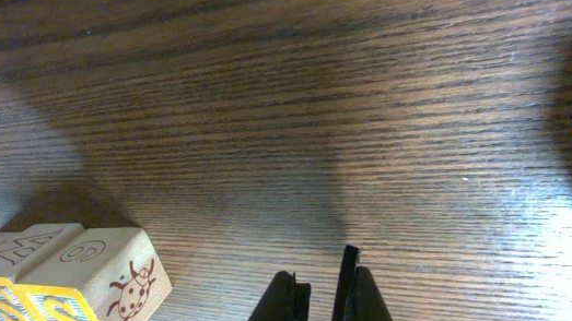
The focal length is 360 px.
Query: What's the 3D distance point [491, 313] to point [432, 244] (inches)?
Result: roughly 1.1 in
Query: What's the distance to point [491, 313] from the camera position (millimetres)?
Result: roughly 100 mm
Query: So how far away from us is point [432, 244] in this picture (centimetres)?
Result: roughly 9.7 cm
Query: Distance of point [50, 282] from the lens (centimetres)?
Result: roughly 11.5 cm
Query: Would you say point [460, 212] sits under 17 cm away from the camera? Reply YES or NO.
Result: YES
